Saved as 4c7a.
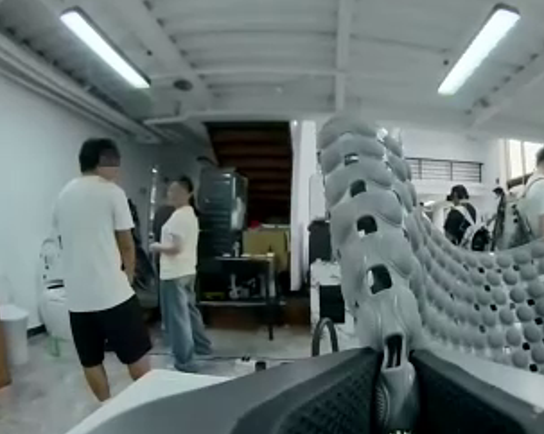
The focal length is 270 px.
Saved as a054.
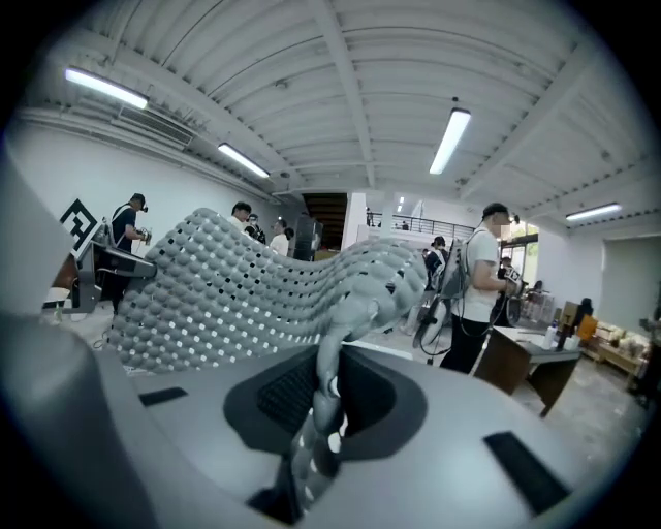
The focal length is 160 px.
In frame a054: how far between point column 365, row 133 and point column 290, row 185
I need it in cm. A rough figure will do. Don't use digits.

two hundred thirty-six centimetres

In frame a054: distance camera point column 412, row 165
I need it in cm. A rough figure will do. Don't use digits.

two hundred sixteen centimetres

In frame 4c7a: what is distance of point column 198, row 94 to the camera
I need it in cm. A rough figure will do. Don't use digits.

three hundred sixteen centimetres

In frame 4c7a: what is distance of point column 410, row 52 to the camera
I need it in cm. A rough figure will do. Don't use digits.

two hundred one centimetres

